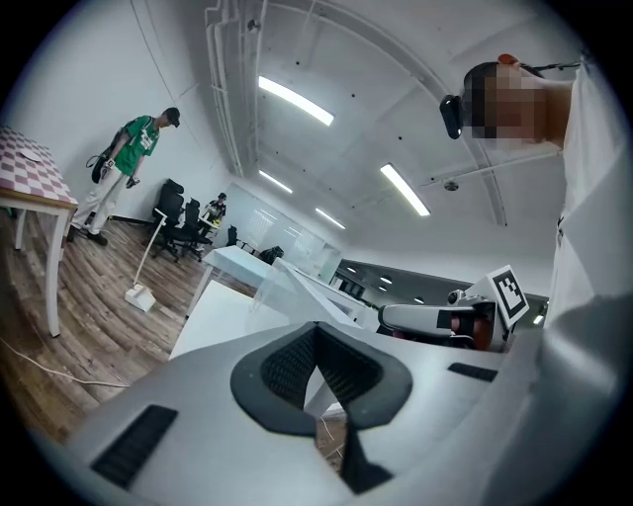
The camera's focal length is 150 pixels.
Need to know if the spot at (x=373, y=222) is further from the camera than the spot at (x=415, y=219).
Yes
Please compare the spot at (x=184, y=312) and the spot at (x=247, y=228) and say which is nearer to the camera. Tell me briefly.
Going with the spot at (x=184, y=312).
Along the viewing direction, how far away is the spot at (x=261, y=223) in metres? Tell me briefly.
Roughly 5.36m.
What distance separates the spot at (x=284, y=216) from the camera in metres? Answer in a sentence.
The depth is 5.64m.
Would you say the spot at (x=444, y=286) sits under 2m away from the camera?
No
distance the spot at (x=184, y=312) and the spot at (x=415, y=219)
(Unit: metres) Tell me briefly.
Somewhere around 5.18m.
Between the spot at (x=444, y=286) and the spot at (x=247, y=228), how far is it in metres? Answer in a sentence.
It's about 7.78m.
